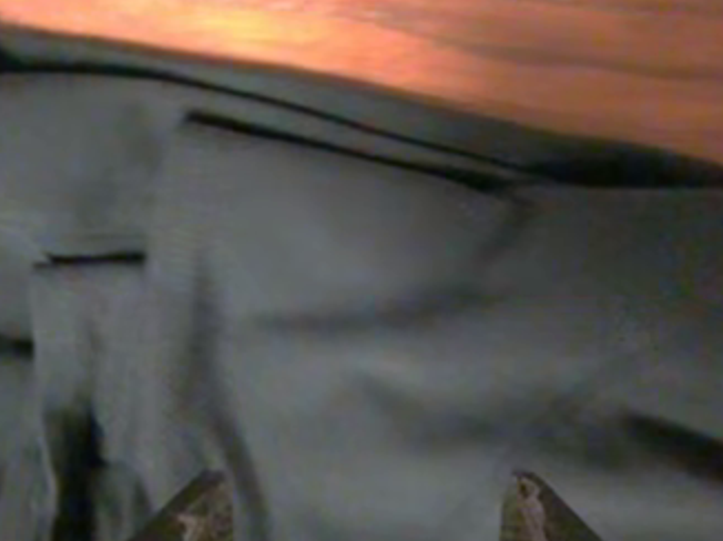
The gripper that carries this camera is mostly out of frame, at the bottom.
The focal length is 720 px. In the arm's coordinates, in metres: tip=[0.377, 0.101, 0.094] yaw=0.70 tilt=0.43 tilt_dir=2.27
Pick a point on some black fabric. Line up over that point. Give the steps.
Black fabric: pixel (76, 269)
Where the gripper would land: (369, 390)
Error right in the image ≈ -0.081 m
Error up in the image ≈ 0.033 m
Image right, in the arm's axes = (cos(yaw), sin(yaw)) = (cos(0.70), sin(0.70)) = (0.765, 0.644)
Image up, in the arm's axes = (-sin(yaw), cos(yaw)) = (-0.644, 0.765)
Move = error right · image right + error up · image up = -0.081 · (0.765, 0.644) + 0.033 · (-0.644, 0.765) = (-0.083, -0.027) m
Goal = tip + move = (0.377, 0.101) + (-0.083, -0.027) = (0.294, 0.074) m
Length of the move = √((-0.083)² + (-0.027)²) = 0.087 m
Lined up before moving (within 0.02 m)? 0.087 ≥ 0.02, so no
